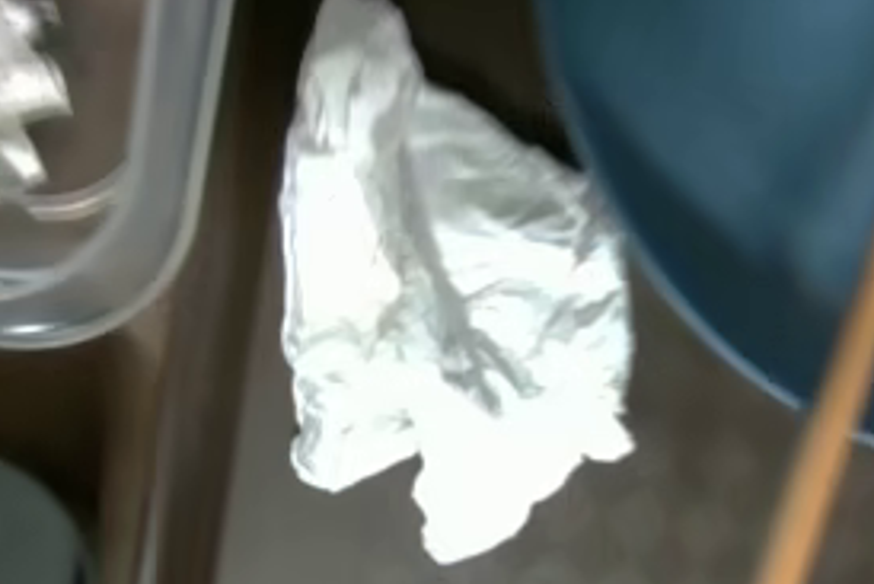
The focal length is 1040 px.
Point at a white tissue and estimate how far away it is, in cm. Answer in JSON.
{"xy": [454, 323], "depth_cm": 19.6}
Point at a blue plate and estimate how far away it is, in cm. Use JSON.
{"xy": [738, 65], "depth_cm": 22.6}
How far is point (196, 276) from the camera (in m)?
0.209
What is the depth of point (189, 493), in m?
0.216
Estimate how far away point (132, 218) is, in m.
0.120
